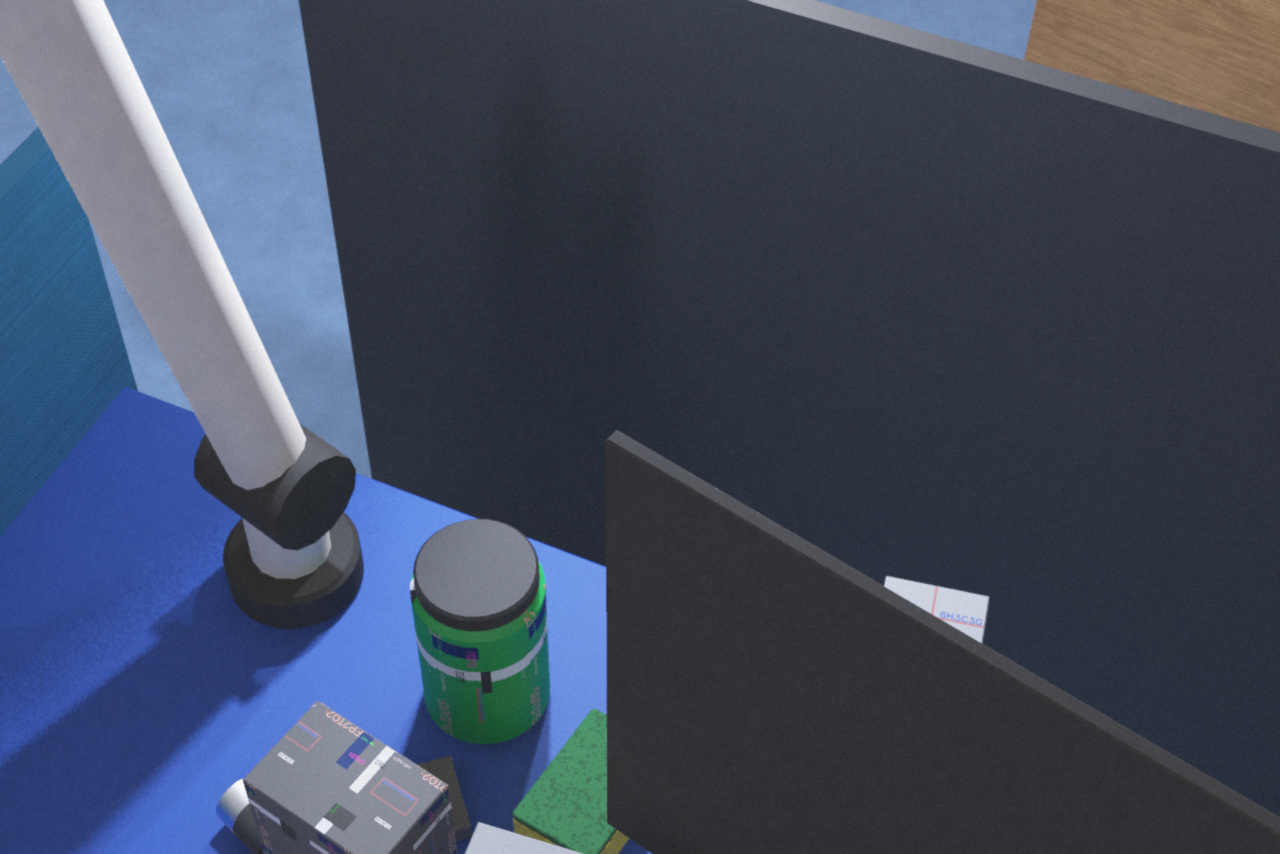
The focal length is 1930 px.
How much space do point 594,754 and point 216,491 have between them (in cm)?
29.9

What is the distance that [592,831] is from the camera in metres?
1.186

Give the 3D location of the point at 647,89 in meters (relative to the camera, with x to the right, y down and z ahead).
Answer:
(0.006, -0.257, 1.467)

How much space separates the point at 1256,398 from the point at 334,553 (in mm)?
683

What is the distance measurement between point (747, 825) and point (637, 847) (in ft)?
0.790

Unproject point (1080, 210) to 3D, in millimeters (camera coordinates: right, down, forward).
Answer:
(313, -154, 1372)

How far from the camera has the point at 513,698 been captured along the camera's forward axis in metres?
1.231

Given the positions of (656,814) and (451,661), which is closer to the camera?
(656,814)

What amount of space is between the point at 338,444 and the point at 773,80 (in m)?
1.060

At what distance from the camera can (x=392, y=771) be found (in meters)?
1.079

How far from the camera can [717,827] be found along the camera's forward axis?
3.349 ft

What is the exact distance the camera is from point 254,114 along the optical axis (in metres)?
2.706

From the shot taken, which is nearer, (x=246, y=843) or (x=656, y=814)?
(x=656, y=814)

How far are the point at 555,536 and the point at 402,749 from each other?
70.8cm

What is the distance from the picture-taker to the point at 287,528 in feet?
4.063

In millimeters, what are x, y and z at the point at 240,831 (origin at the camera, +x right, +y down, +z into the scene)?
(-249, 252, 1201)

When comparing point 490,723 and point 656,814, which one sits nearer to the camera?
point 656,814

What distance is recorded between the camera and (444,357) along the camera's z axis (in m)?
1.825

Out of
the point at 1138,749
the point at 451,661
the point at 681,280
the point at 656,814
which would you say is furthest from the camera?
the point at 681,280

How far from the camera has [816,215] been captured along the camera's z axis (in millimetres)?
1486

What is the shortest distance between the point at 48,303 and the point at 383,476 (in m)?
0.714

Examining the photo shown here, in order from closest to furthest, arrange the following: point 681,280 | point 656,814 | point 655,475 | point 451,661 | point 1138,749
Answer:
point 1138,749 → point 655,475 → point 656,814 → point 451,661 → point 681,280

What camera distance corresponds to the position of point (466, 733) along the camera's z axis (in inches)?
49.45
